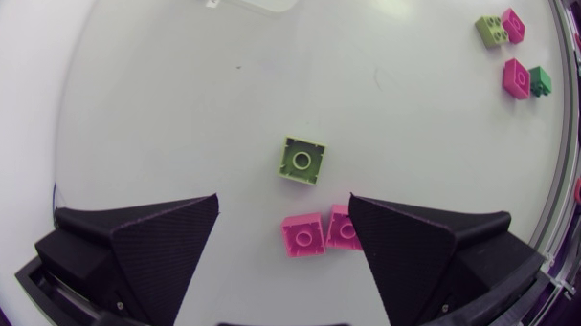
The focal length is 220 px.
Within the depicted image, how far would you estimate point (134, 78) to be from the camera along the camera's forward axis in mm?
207

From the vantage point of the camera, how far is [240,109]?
0.610 feet

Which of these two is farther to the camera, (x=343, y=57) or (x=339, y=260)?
(x=339, y=260)

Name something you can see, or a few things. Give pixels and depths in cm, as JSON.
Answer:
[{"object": "red brick", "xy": [320, 233], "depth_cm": 16.6}, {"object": "lime brick", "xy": [303, 161], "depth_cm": 16.9}]

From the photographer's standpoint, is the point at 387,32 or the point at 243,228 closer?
the point at 387,32

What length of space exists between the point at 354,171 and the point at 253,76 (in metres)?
0.121

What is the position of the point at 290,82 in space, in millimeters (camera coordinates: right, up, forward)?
(0, 68, 175)

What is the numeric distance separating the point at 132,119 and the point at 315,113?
220mm

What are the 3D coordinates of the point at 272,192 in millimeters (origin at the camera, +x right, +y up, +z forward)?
(-16, -26, 190)

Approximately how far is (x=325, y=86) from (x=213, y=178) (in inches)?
5.23

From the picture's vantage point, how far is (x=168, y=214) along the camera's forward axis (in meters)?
0.064

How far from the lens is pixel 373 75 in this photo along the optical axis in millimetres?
162

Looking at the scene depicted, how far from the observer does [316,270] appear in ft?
0.631

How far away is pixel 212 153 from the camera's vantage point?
0.196 metres

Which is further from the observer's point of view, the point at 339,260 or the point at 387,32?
the point at 339,260

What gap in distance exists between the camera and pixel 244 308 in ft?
0.708

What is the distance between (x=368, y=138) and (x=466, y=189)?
0.116 m

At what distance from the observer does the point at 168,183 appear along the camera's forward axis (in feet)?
0.694
